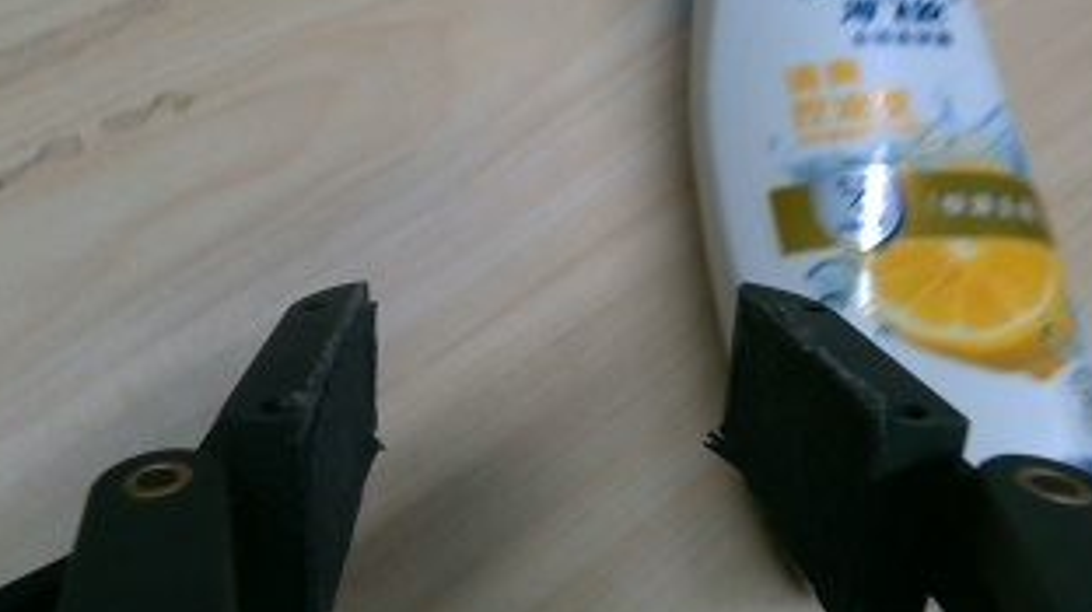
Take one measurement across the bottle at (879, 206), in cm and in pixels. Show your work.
True span ≈ 5.8 cm
Edge pixels: (713, 264), (1024, 156)
Apparent span = sqrt((1024 - 713)^2 + (264 - 156)^2) = 329 px
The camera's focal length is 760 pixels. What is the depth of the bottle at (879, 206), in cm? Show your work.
Distance from the camera = focal length * true span / apparent span = 760 * 5.8 / 329 = 13.4 cm
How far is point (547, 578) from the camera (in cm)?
12.9
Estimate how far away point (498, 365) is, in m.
0.143
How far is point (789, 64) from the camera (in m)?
0.141
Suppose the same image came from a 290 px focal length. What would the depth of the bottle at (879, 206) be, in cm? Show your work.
Distance from the camera = focal length * true span / apparent span = 290 * 5.8 / 329 = 5.1 cm
